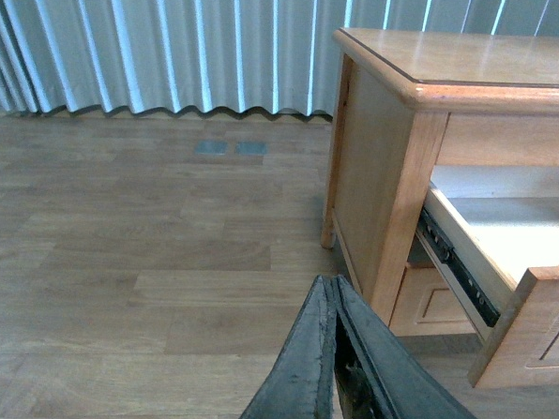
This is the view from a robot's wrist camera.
Does the wood floor at x=129, y=269 lie beyond 45 cm of the camera?
Answer:
yes
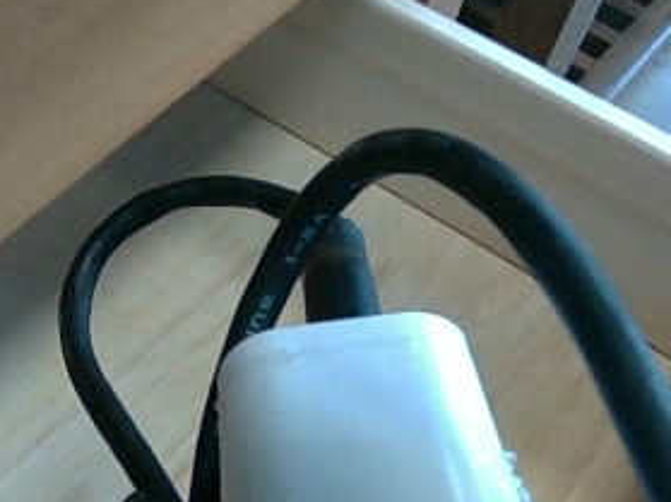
Does the spot at pixel x=82, y=488 lie beyond 10 cm of the camera?
Answer:
yes
